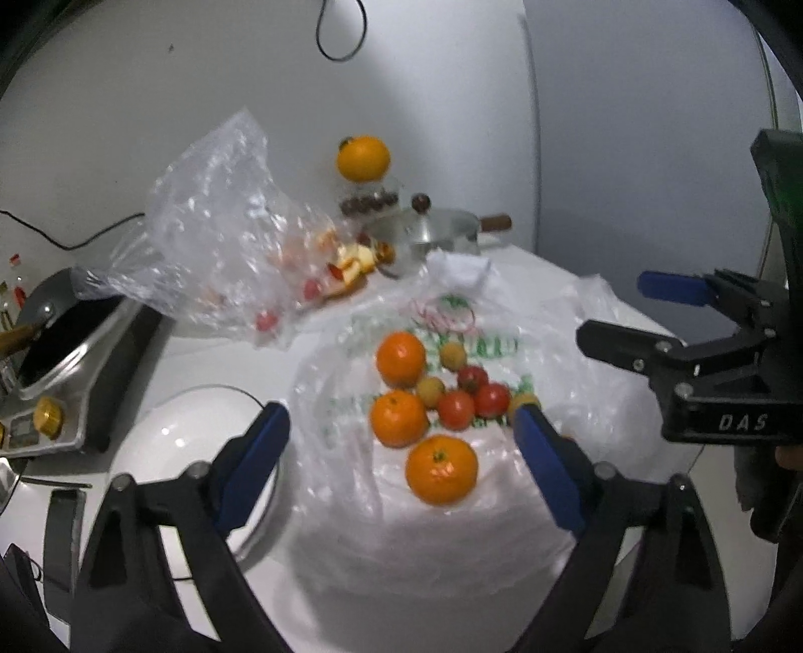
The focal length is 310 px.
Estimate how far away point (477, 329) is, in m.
0.293
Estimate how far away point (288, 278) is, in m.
0.351
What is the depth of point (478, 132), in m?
0.648
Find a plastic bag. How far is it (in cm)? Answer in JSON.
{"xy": [366, 538], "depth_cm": 15.3}
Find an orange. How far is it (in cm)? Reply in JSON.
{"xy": [400, 422], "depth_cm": 19.8}
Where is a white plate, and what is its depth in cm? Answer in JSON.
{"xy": [190, 427], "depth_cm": 22.0}
